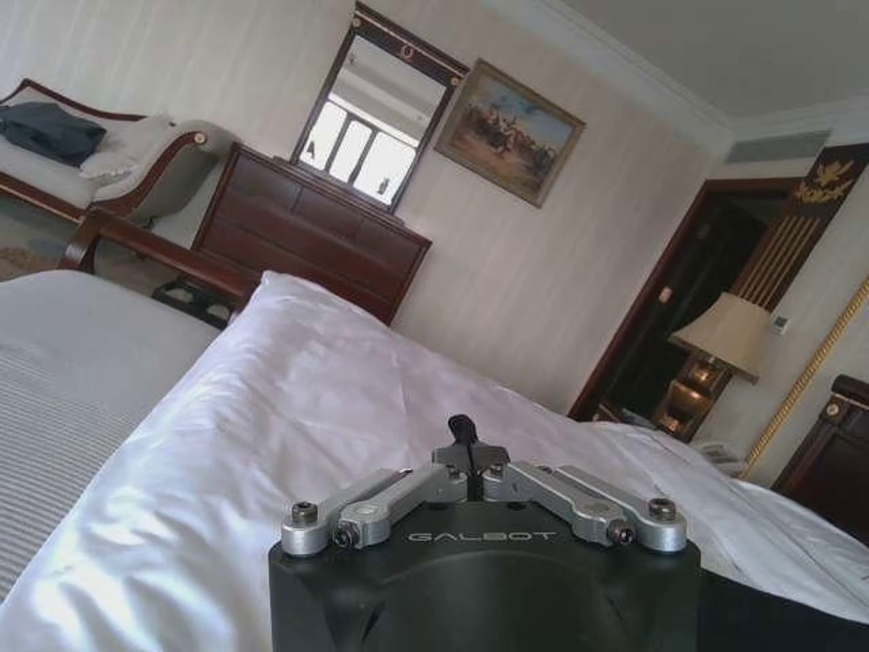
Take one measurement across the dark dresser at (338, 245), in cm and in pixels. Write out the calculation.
Actual span: about 114.6 cm
Edges: (213, 196), (413, 275)
Apparent span = sqrt((413 - 213)^2 + (275 - 196)^2) = 215 px
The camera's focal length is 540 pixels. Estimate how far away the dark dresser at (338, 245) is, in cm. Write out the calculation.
Depth = focal length * actual span / apparent span = 540 * 114.6 / 215 = 287.8 cm
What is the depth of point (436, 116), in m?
3.30
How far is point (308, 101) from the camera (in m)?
3.21
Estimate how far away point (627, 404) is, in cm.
383.3
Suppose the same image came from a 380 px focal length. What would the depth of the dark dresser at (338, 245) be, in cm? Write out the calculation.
Depth = focal length * actual span / apparent span = 380 * 114.6 / 215 = 202.5 cm
